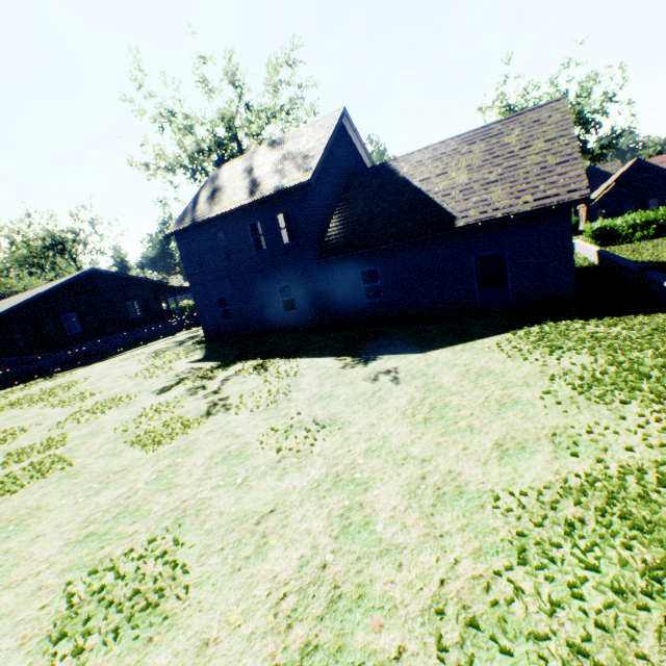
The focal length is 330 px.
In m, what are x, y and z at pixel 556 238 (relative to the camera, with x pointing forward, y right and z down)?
(11.52, 7.72, -3.26)

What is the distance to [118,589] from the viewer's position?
3.88 metres

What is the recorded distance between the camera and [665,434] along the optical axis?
447 cm

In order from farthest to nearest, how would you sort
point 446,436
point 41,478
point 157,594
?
point 41,478 → point 446,436 → point 157,594

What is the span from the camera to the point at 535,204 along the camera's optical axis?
11.5 m

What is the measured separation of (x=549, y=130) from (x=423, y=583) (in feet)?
54.3

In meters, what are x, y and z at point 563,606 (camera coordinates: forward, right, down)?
(2.77, 1.92, 2.27)

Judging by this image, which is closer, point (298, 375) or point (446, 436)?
point (446, 436)

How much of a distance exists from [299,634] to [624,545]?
3.11m

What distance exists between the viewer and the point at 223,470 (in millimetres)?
5891

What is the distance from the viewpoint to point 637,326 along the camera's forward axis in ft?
27.6

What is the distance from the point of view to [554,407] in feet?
18.5

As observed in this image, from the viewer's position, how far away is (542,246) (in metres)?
11.8

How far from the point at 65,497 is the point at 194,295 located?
1697 centimetres

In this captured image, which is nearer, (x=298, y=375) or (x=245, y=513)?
(x=245, y=513)

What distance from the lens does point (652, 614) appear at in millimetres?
2586

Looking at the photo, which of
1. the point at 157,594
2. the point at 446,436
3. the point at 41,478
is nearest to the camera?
the point at 157,594

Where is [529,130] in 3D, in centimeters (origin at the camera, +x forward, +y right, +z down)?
(1396, 822, -849)

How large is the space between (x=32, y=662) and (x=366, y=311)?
1407 centimetres

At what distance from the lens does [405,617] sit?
2936 millimetres

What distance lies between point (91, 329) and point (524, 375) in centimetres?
3104

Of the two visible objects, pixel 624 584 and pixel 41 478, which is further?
pixel 41 478

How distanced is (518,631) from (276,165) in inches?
790
